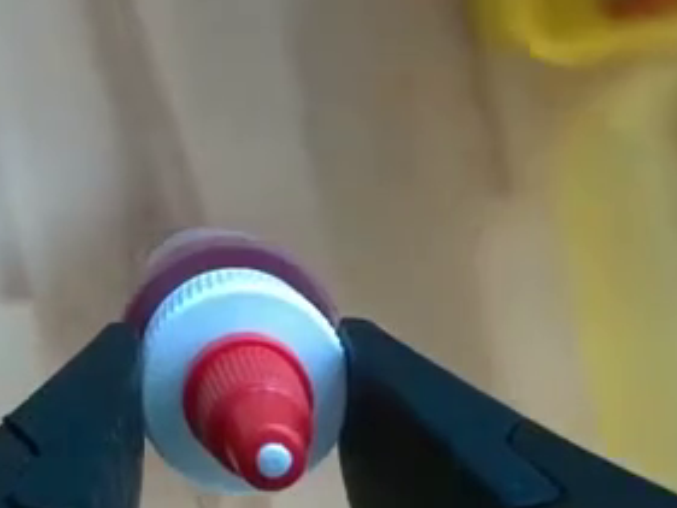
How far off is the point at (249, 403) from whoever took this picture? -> 8.5 cm
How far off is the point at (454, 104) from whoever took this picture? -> 24.0 cm
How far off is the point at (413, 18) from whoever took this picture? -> 23.6 cm
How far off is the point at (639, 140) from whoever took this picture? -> 25.1 cm
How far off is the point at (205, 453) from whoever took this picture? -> 9.5 cm
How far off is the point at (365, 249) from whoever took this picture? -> 23.7 cm
